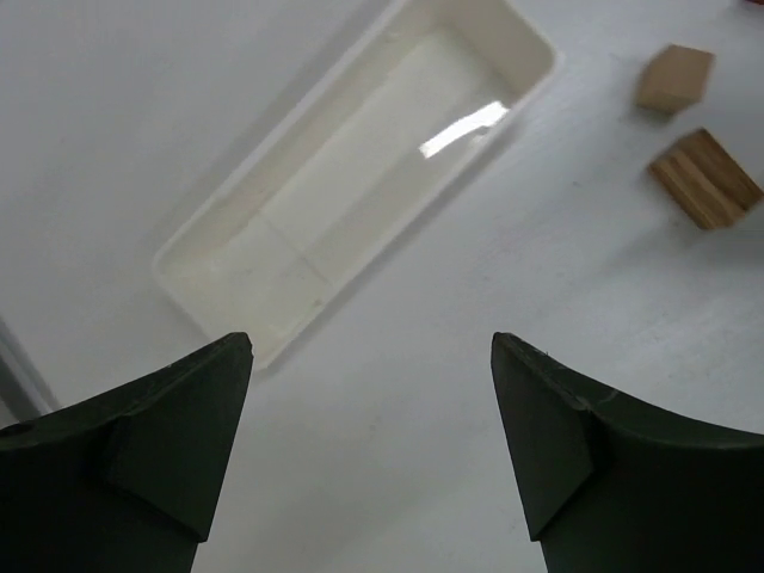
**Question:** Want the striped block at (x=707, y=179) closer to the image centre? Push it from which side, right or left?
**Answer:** Right.

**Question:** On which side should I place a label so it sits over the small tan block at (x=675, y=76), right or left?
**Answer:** Right.

